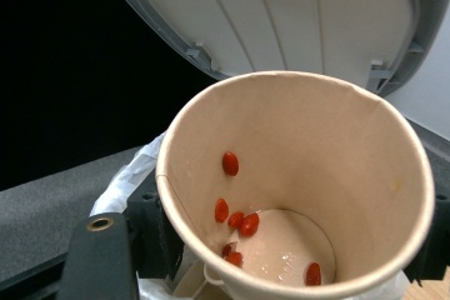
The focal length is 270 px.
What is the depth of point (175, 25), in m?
0.222
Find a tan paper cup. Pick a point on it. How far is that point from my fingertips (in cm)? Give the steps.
Where the fingertips would meet: at (276, 170), depth ~ 11.2 cm
Tan paper cup: at (325, 145), depth ~ 12.5 cm
Forward = object depth - fingertip depth = 12.5 - 11.2 = 1.3 cm
Right of the fingertips ~ 2.3 cm
Down from the fingertips ~ -1.1 cm
Total distance = sqrt(forward**2 + right**2 + down**2) = sqrt(1.3**2 + 2.3**2 + (-1.1)**2) = 2.9 cm
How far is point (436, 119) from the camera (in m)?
1.441
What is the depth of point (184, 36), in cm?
23.2
